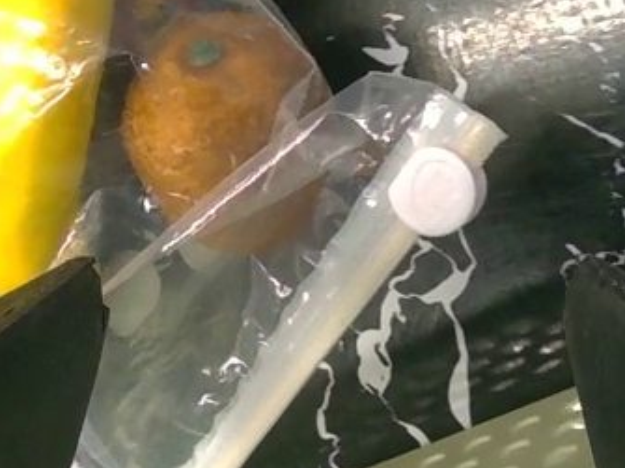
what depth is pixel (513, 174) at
22.8 cm
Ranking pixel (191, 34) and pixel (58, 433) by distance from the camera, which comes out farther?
pixel (191, 34)
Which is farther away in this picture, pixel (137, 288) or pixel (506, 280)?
pixel (506, 280)
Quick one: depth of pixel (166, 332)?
19.5 cm
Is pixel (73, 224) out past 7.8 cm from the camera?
yes
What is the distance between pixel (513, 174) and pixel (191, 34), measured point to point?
10.2 cm
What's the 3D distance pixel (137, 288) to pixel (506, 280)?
10.8 cm
